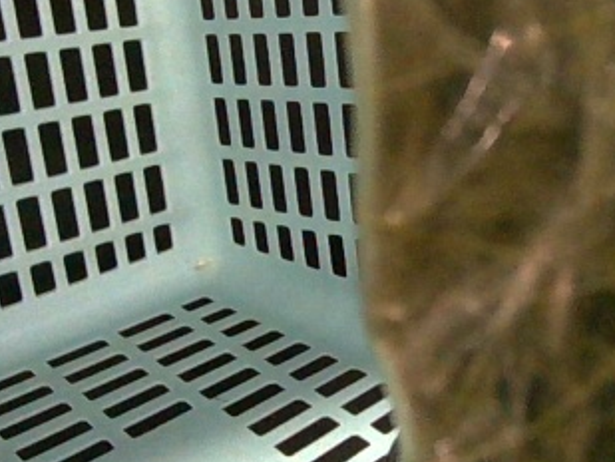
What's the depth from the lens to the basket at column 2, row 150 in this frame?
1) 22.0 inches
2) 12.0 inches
2) 12.0 inches
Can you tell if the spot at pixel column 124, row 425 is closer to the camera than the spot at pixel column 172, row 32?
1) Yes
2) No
1) Yes
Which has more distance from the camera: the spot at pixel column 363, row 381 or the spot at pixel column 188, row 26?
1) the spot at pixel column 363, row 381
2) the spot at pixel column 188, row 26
2) the spot at pixel column 188, row 26
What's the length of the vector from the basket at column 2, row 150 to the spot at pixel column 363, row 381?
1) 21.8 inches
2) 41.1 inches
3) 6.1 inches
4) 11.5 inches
3) 6.1 inches
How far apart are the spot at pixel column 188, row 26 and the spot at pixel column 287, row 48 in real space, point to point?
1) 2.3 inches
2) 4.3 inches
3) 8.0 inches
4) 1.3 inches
1) 2.3 inches
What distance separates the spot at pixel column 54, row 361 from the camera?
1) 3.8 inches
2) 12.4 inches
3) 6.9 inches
2) 12.4 inches
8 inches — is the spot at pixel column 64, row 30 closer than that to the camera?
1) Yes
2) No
2) No
